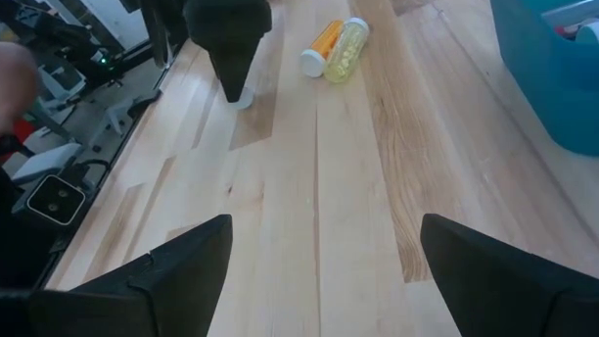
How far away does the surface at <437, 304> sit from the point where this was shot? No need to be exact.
That's 6 in.
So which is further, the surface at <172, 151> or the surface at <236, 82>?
The surface at <172, 151> is further.
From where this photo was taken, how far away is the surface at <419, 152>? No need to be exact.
The depth is 8 in.
